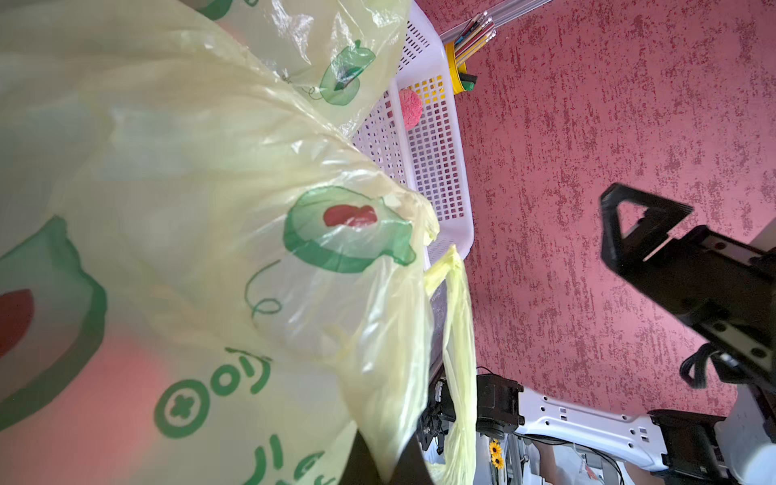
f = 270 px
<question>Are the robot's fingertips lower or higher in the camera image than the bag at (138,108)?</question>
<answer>lower</answer>
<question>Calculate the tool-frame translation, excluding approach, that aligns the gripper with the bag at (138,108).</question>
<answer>6.5cm left, 8.5cm up</answer>
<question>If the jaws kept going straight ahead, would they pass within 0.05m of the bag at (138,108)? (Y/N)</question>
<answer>N</answer>
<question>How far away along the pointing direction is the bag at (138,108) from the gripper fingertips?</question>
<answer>about 1.7cm</answer>
